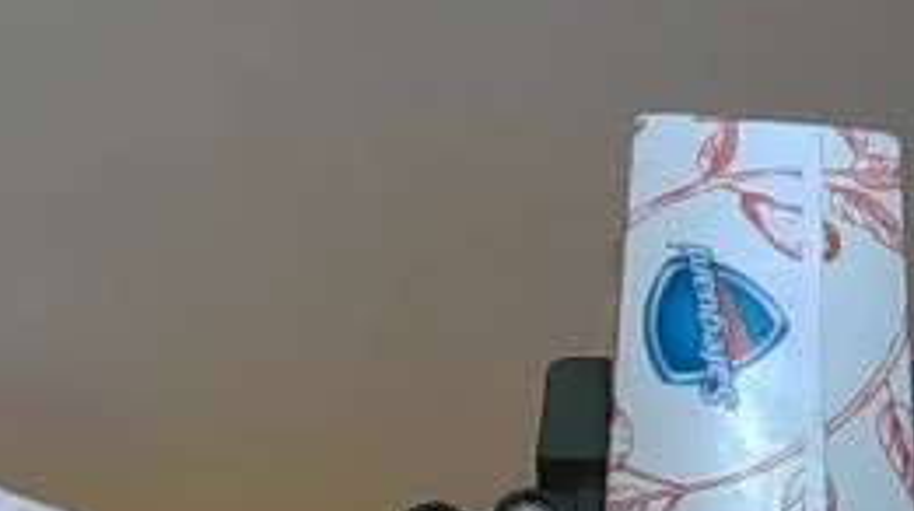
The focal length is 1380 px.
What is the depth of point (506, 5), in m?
0.344
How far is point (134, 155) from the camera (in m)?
0.362
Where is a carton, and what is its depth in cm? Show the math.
Location: (751, 278)
Edge pixels: (618, 408), (911, 431)
Size in pixels = √((911 - 618)² + (431 - 408)²) = 294 px
True size ≈ 3.3 cm
Depth = focal length · true size / size in pixels = 1380 · 3.3 / 294 = 15.5 cm
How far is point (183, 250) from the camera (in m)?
0.373
